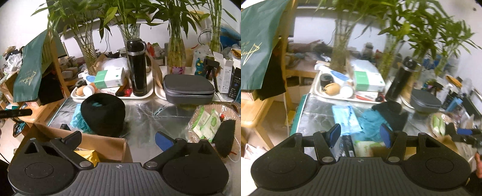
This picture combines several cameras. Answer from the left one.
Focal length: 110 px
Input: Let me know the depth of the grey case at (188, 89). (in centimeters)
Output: around 34.4 centimeters
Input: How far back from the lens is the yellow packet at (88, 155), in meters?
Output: around 0.205 meters
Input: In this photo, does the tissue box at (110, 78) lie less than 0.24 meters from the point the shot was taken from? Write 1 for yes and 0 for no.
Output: 0
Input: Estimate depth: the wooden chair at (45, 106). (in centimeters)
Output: around 64.6 centimeters
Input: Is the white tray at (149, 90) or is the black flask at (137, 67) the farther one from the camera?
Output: the white tray
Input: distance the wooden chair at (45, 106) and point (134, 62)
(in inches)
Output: around 24.8 inches
